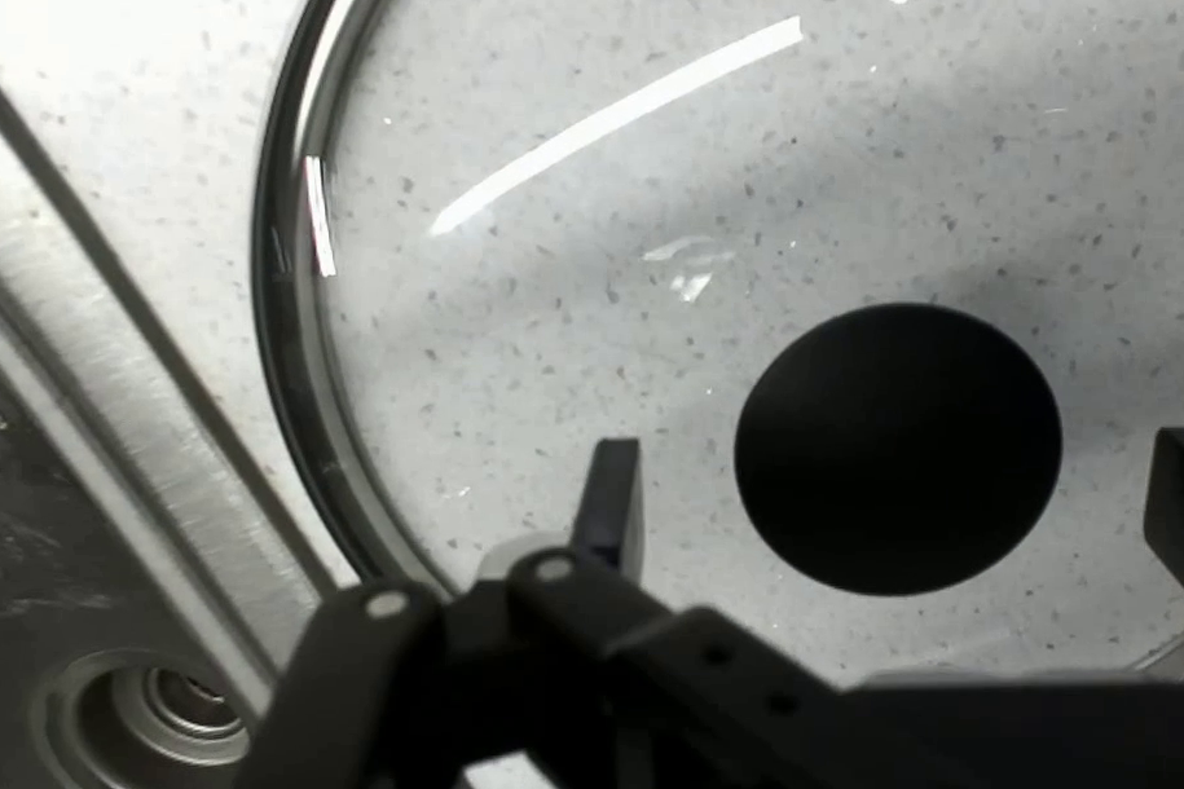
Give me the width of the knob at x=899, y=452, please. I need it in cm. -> Probably around 5.8 centimeters.
